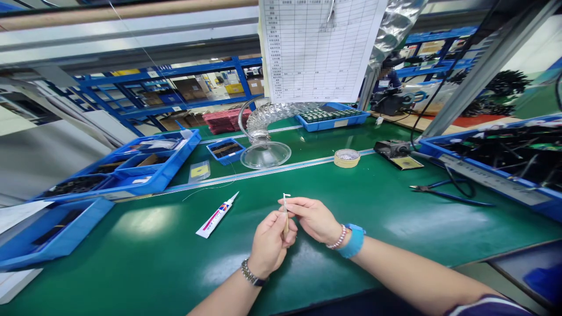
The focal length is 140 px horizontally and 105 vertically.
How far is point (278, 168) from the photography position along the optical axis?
53.5 cm

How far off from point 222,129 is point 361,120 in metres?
0.87

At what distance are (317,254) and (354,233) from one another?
0.12m

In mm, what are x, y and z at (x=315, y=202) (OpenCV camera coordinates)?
(63, 113, 268)

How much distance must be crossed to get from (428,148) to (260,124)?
59.8cm

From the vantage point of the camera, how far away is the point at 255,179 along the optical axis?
1.635 feet

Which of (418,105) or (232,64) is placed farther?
(232,64)

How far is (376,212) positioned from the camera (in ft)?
1.13

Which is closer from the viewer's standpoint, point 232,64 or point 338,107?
point 338,107

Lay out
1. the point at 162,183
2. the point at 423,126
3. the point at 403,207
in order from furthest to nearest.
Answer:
the point at 423,126, the point at 162,183, the point at 403,207

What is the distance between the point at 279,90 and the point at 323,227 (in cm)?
39.2

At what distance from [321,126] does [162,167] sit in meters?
0.76

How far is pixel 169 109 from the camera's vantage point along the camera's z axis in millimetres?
2073

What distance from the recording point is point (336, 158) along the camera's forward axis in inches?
19.37

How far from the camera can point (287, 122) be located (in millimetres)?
1107

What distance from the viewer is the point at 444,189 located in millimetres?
373

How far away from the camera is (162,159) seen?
660 mm

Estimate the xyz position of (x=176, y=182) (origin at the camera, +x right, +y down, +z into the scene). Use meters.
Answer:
(-0.430, 0.123, 0.550)

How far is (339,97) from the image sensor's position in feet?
1.08

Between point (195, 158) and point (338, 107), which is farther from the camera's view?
point (338, 107)

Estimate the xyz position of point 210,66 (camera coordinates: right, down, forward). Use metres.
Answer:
(-0.862, -1.432, 1.606)

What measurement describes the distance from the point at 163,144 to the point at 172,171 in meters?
0.26

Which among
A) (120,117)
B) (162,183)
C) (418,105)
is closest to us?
(162,183)
